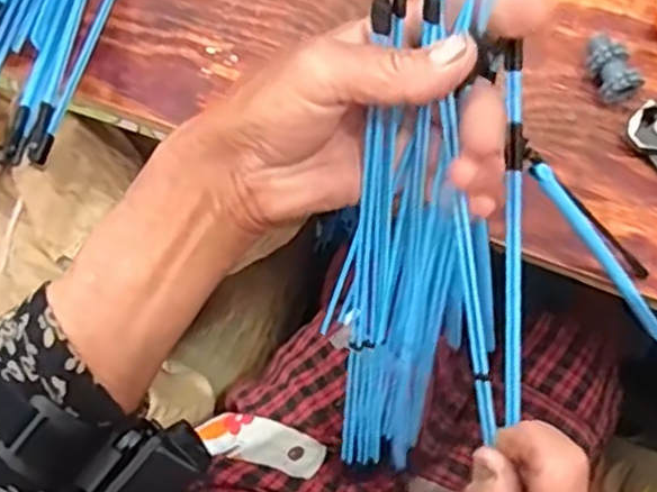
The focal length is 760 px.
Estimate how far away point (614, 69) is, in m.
0.417
